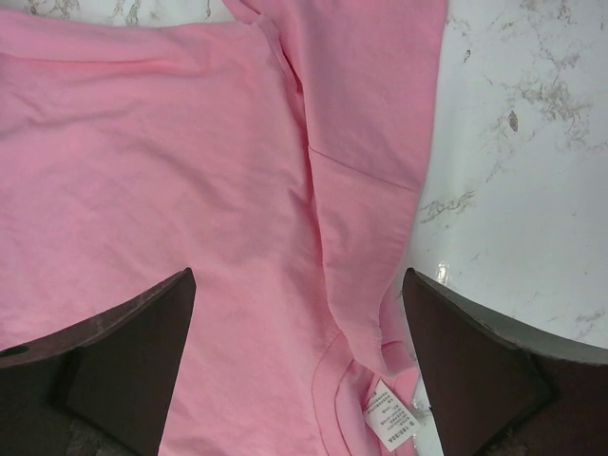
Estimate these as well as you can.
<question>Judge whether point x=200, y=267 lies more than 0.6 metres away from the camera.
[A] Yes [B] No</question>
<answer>[B]</answer>
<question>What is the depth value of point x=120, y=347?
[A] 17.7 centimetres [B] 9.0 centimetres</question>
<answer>[B]</answer>
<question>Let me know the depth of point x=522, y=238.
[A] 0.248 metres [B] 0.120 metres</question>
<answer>[A]</answer>
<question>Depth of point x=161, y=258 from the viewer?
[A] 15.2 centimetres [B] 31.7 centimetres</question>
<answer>[B]</answer>
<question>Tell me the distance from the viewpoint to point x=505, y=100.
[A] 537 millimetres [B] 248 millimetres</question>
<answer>[B]</answer>
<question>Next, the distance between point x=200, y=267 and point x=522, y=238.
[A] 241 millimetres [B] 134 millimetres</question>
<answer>[A]</answer>
